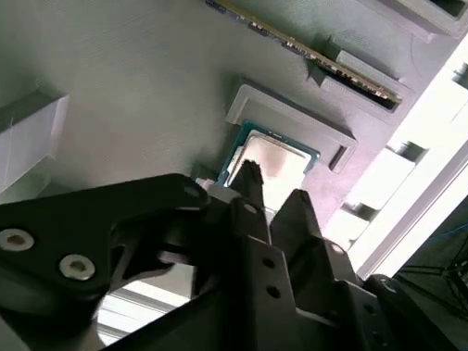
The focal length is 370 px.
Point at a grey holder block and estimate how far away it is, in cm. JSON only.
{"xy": [257, 105], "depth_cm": 15.5}
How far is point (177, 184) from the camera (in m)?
0.112
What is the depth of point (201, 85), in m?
0.161
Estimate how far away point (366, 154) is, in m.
0.177
